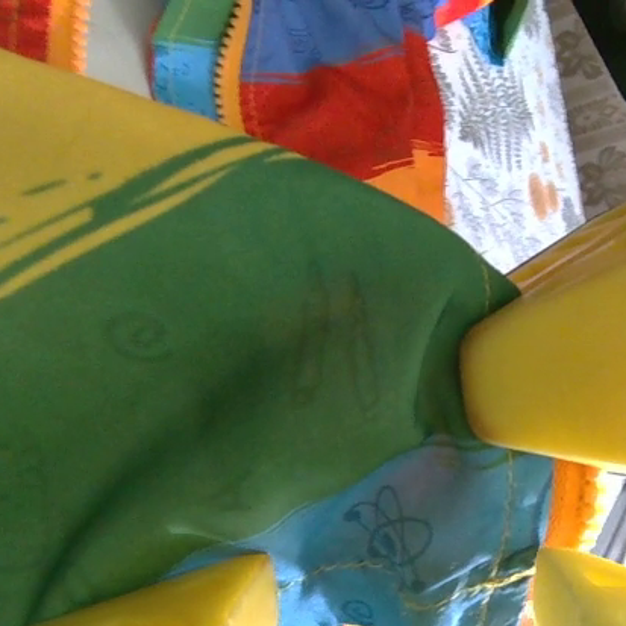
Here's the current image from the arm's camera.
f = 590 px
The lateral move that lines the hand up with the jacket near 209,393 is 0.027 m left.
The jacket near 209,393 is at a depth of 0.080 m.
